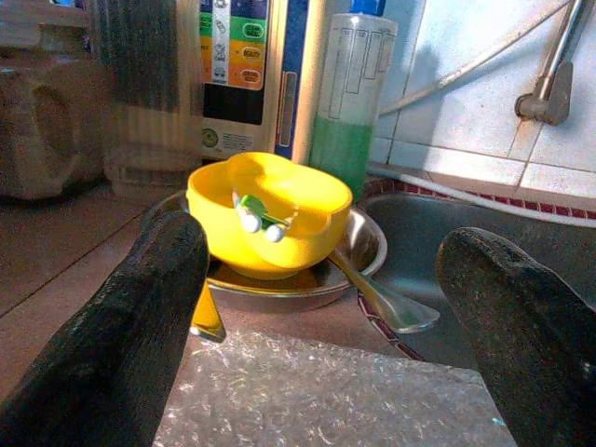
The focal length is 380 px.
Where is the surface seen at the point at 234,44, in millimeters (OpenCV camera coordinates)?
(-60, -166, 346)

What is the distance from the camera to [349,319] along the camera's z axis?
0.233 meters

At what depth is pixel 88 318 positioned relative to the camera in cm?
6.2

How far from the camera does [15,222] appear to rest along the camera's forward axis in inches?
11.19

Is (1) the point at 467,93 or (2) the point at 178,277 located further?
(1) the point at 467,93

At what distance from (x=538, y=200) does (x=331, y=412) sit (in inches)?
18.44

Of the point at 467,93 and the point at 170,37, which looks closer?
the point at 170,37

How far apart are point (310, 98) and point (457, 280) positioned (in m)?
0.297

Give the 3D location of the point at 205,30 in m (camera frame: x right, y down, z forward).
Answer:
(-0.087, -0.178, 0.344)

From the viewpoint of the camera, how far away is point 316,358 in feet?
0.581

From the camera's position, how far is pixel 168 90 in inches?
13.25

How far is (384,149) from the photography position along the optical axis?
1.782ft

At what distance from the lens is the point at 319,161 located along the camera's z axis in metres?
0.379

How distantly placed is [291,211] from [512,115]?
0.383 m

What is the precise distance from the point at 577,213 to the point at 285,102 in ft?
1.294

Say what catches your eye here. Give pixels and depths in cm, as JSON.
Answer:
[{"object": "spoon", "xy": [386, 303], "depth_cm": 17.6}]

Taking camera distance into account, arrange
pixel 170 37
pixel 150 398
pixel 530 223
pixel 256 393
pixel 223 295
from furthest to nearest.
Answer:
pixel 530 223 > pixel 170 37 > pixel 223 295 > pixel 256 393 > pixel 150 398

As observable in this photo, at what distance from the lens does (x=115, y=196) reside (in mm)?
343
